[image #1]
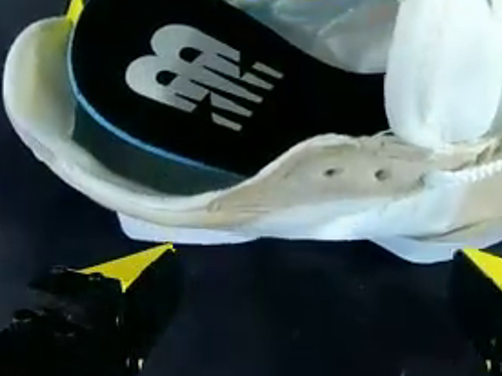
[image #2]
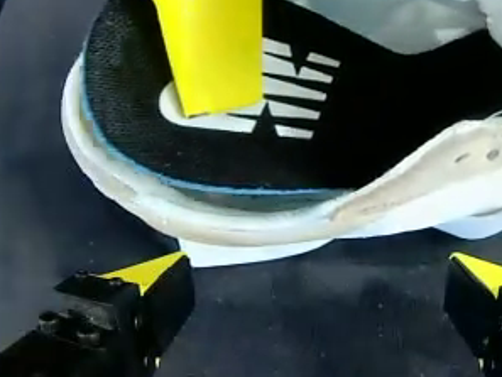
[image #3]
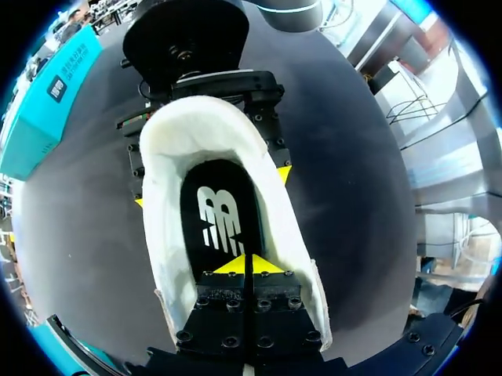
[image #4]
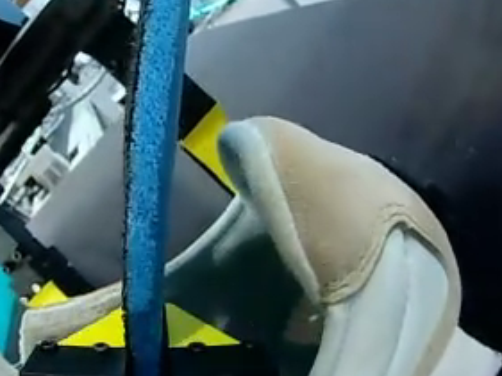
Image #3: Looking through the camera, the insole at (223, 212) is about 0.121 metres away.
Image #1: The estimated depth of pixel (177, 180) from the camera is 0.130 metres.
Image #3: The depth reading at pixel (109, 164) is 0.155 metres.
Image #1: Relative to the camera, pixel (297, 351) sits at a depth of 0.184 metres.
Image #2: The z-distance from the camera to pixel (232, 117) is 0.092 metres.
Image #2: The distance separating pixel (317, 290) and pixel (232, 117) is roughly 0.122 metres.
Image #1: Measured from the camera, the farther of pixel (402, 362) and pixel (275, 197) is pixel (402, 362).
